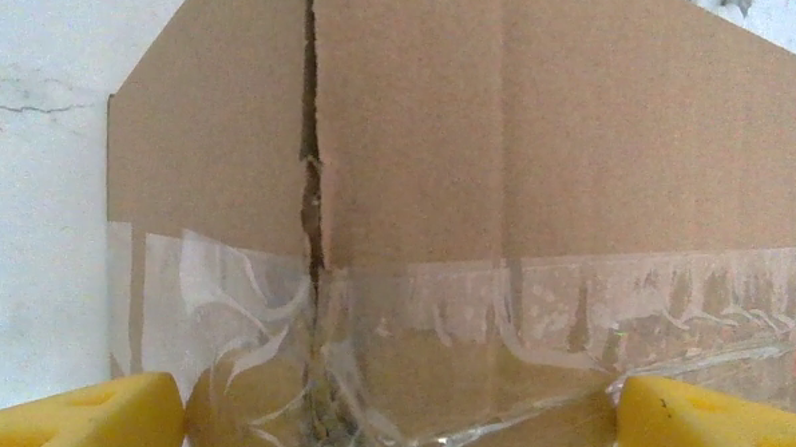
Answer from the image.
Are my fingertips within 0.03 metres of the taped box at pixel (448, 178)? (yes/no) no
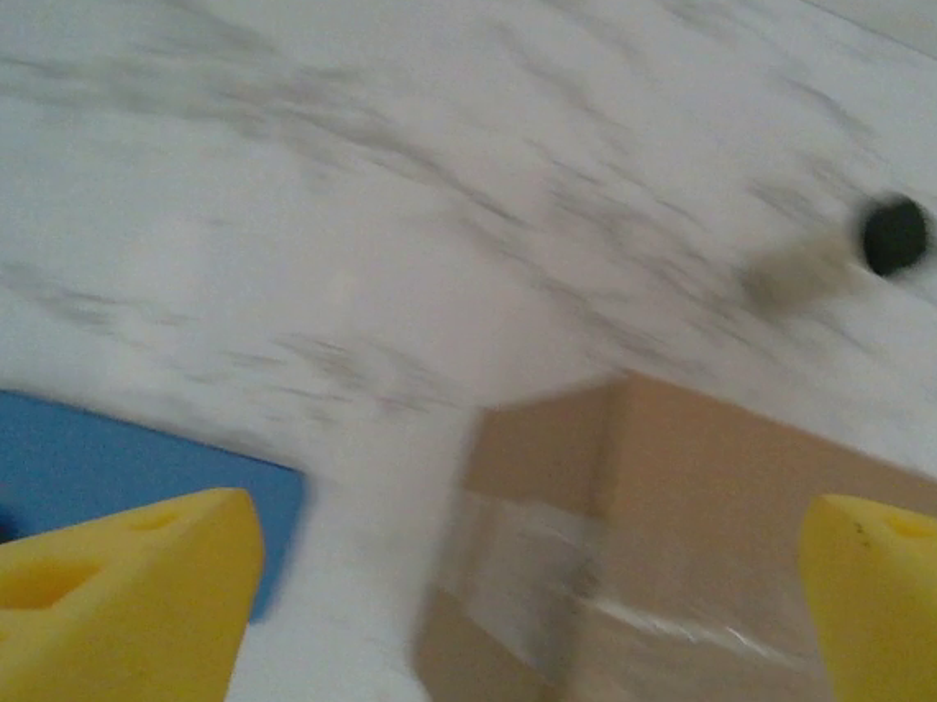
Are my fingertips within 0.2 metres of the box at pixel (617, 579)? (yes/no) yes
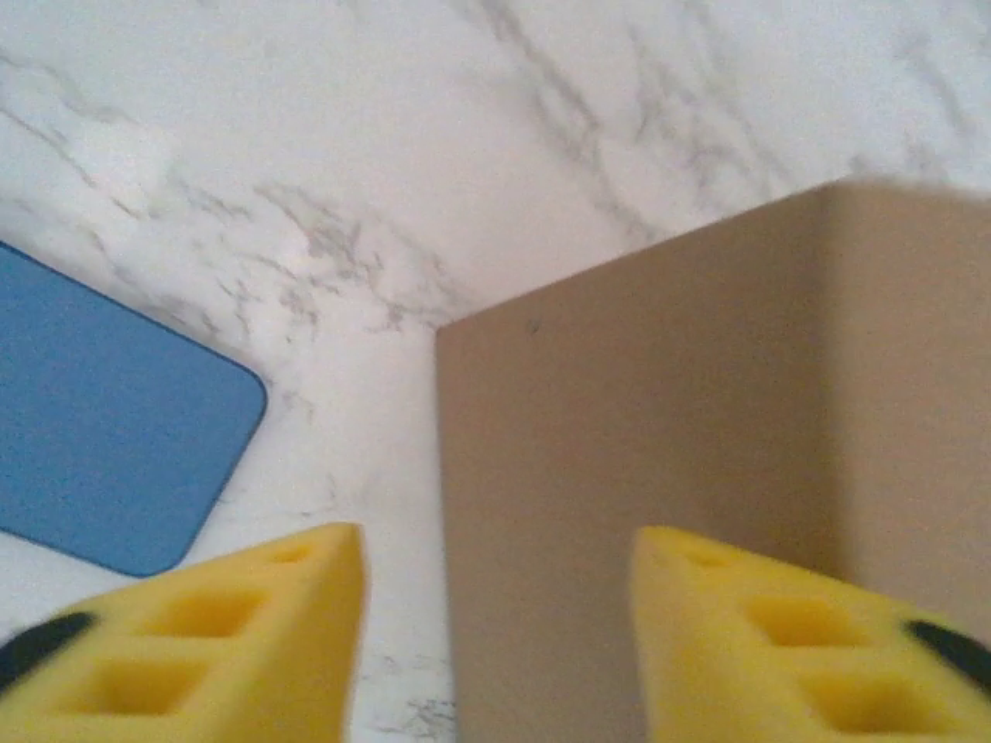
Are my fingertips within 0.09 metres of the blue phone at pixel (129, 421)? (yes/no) no
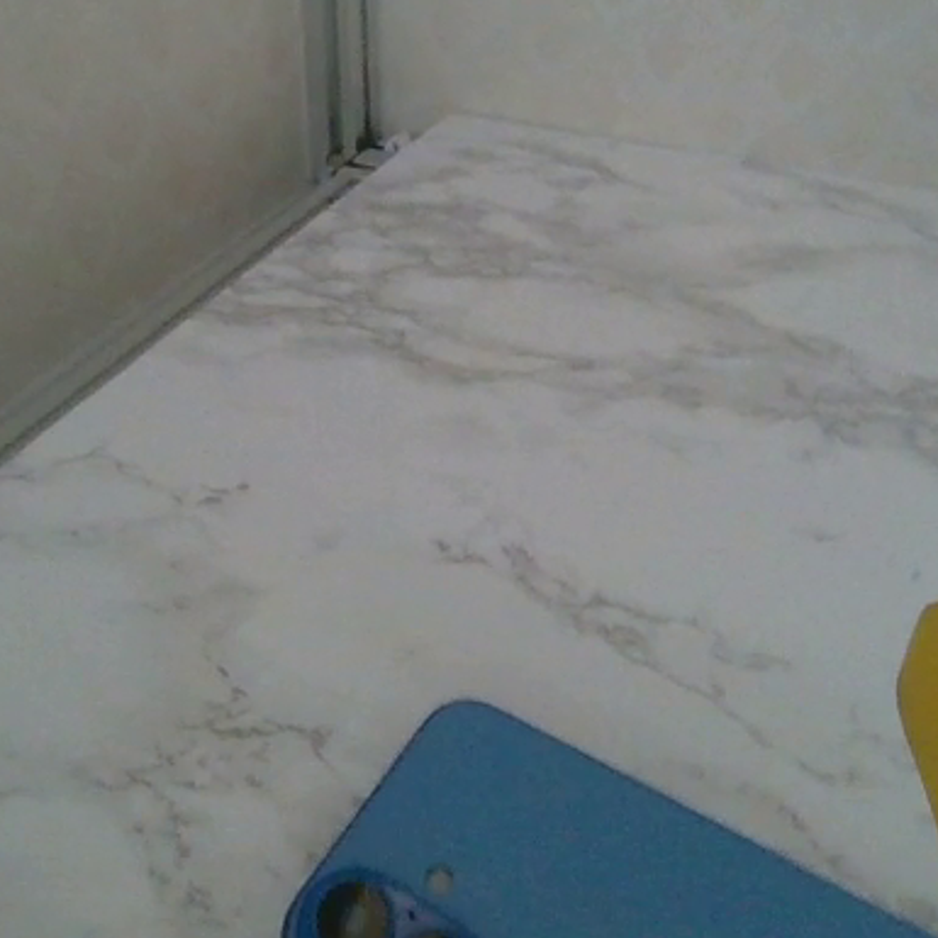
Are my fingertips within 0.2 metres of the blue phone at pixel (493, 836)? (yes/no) yes
